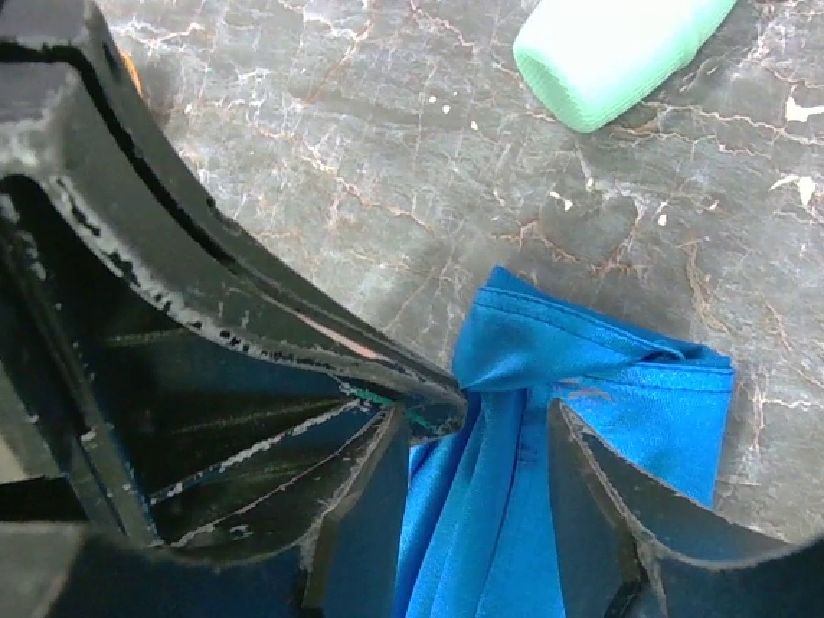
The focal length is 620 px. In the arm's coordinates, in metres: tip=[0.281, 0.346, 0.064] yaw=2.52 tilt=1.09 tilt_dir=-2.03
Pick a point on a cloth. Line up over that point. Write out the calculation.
Cloth: at (646, 385)
Spot straight below the gripper: (515, 425)
Error right in the image ≈ 0.038 m
Error up in the image ≈ 0.011 m
Image right, in the arm's axes = (cos(yaw), sin(yaw)) = (cos(2.52), sin(2.52)) = (-0.813, 0.582)
Image up, in the arm's axes = (-sin(yaw), cos(yaw)) = (-0.582, -0.813)
Move = error right * image right + error up * image up = 0.038 * (-0.813, 0.582) + 0.011 * (-0.582, -0.813) = (-0.037, 0.013) m
Goal = tip + move = (0.281, 0.346) + (-0.037, 0.013) = (0.244, 0.359) m
Distance to move = sqrt((-0.037)^2 + 0.013^2) = 0.039 m
Lined up before moving (within 0.02 m)? 0.039 >= 0.02, so no
